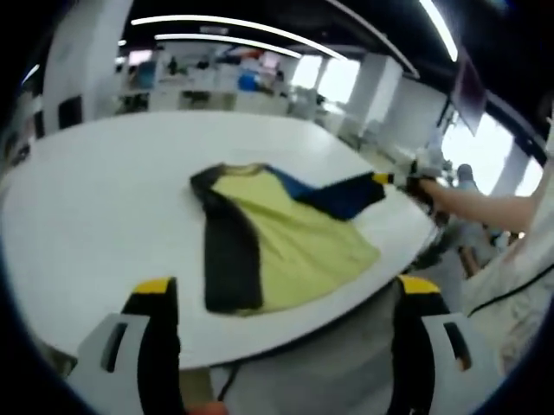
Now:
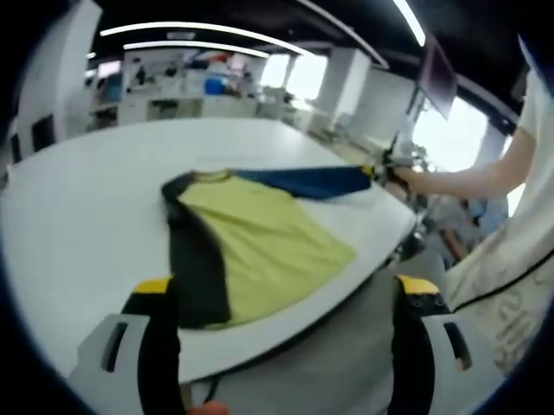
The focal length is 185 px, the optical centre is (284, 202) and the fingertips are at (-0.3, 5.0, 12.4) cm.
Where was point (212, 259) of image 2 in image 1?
[247, 249]
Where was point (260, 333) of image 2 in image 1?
[289, 322]
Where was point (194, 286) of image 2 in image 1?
[228, 273]
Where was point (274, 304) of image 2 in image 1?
[304, 296]
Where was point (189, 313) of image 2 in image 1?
[221, 298]
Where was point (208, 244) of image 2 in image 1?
[245, 233]
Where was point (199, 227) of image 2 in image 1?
[237, 217]
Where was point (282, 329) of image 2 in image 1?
[310, 320]
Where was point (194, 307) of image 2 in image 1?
[227, 293]
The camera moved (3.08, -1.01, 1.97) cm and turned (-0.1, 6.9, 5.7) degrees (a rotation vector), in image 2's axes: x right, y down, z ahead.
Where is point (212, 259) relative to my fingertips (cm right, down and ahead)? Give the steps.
In image 1: (247, 249)
Lens distortion: too large to triangulate
Estimated depth ≈ 29.7 cm
Right of the camera ≈ -12.7 cm
Down from the camera ≈ 10.1 cm
Offset = (right, down, depth) − fingertips = (-12.7, 10.1, 29.7) − (-0.3, 5.0, 12.4) = (-12.4, 5.1, 17.3) cm
Would the fingertips close on that exact spot? no
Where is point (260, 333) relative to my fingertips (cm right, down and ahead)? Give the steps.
In image 1: (289, 322)
Lens distortion: too large to triangulate
Estimated depth ≈ 22.2 cm
Right of the camera ≈ -3.5 cm
Down from the camera ≈ 19.5 cm
Offset = (right, down, depth) − fingertips = (-3.5, 19.5, 22.2) − (-0.3, 5.0, 12.4) = (-3.2, 14.5, 9.8) cm
Would the fingertips close on that exact spot? no
